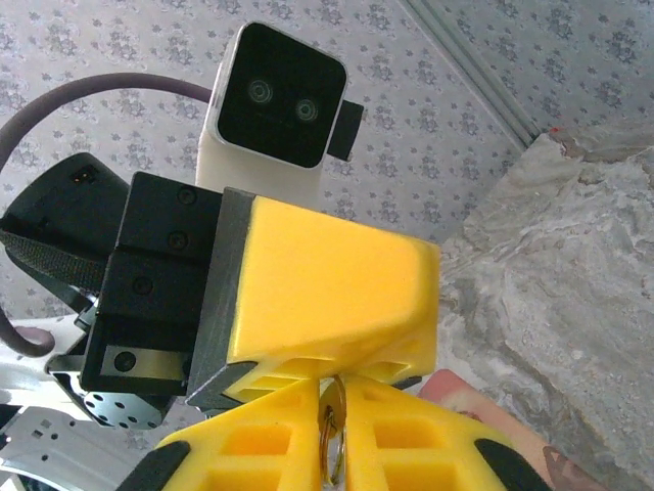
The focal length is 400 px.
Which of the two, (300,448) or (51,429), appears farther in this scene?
(51,429)

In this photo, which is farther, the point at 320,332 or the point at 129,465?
the point at 129,465

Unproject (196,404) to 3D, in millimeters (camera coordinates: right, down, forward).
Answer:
(-35, 42, 104)

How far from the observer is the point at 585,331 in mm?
387

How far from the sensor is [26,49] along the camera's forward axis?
549 mm

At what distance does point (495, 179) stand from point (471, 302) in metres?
0.359

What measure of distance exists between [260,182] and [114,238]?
8.1cm

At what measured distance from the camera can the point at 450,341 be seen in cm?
52.7

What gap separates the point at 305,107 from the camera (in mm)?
143

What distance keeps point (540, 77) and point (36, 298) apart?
83.9 cm

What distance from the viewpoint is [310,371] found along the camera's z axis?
0.085m

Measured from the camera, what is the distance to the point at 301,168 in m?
0.150

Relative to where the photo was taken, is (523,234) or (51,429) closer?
(51,429)

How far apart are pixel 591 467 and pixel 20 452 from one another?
1.589 feet

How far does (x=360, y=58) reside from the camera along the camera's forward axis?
713 mm

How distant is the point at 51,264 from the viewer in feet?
0.584

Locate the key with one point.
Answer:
(330, 440)

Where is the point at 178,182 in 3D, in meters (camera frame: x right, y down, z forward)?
(-0.048, -0.020, 0.127)
